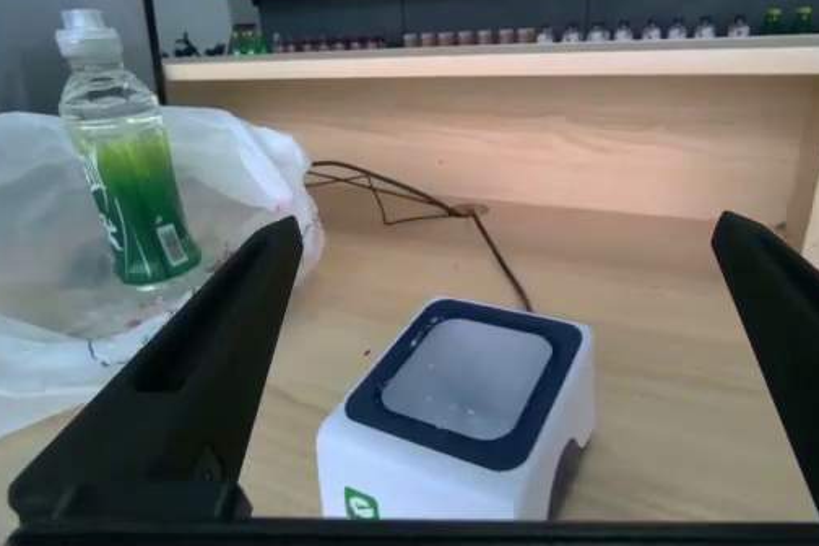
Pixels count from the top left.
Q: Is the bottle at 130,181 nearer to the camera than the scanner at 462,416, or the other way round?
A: The scanner
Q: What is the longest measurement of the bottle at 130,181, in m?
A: Roughly 0.226 m
